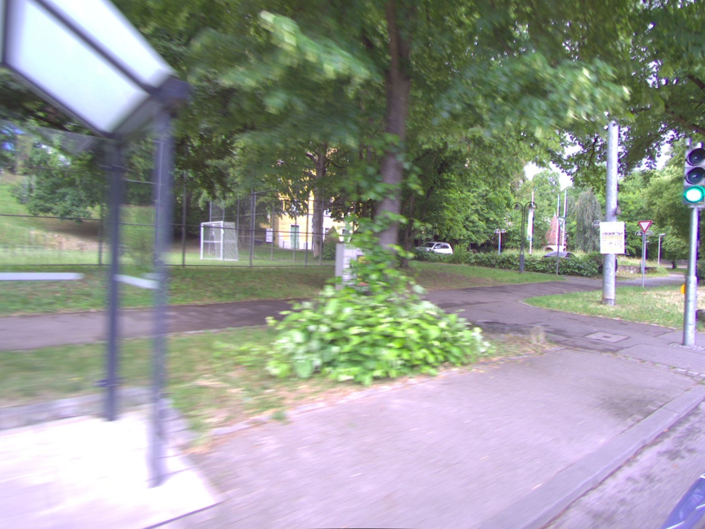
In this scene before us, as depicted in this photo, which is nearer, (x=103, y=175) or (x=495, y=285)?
(x=103, y=175)

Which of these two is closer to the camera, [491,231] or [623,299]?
[623,299]

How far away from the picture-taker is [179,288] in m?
10.7

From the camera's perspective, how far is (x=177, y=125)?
2.65 m

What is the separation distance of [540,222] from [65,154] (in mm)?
64854

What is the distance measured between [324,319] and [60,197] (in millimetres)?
35124

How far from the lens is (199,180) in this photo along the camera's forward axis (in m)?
14.3

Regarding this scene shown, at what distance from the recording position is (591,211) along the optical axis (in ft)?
182

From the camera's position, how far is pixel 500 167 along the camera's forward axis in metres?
12.3

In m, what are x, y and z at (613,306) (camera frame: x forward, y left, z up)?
(11.16, -6.75, -1.03)

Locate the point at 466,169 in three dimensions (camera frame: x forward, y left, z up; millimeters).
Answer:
(13218, -3485, 2799)

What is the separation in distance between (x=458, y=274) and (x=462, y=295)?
208 inches

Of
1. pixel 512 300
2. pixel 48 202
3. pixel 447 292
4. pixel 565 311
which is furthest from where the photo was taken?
pixel 48 202

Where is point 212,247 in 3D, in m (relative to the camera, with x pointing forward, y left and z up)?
(26.29, 8.34, 1.01)

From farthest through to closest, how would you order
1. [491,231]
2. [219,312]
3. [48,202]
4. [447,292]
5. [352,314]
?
[491,231] > [48,202] > [447,292] > [219,312] > [352,314]

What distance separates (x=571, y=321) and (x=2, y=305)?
11111mm

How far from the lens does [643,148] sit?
21.8 m

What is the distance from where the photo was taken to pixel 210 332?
266 inches

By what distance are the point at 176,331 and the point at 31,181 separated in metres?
33.1

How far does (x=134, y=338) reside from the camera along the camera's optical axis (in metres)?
6.29

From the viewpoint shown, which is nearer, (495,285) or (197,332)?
(197,332)

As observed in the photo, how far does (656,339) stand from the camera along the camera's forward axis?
7633 mm

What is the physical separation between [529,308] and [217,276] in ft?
27.2
